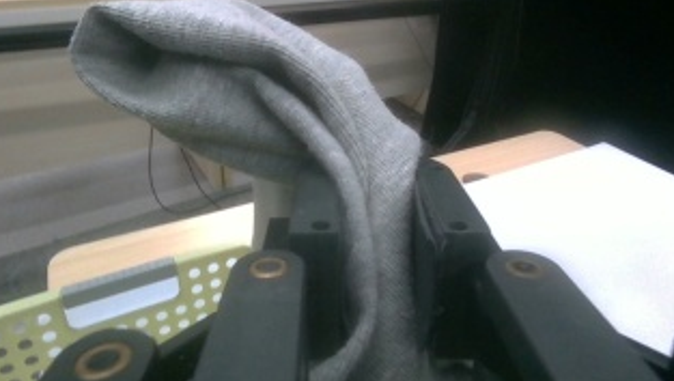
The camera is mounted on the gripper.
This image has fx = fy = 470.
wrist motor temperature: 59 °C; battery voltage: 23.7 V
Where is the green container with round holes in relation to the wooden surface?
The green container is next to the wooden surface, in front of its left part.
Which of these two is further from the camera: the basket at pixel (1, 360), the spot at pixel (427, 280)?
the basket at pixel (1, 360)
How far is the spot at pixel (588, 287) from where the picture was taken?
47.9 centimetres
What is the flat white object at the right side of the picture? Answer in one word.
Paper
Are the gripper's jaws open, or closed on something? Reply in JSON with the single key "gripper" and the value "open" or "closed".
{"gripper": "closed"}
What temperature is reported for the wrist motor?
The wrist motor temperature is reported as 59 °C.
Let me know the depth of the spot at pixel (158, 145).
151.8 centimetres
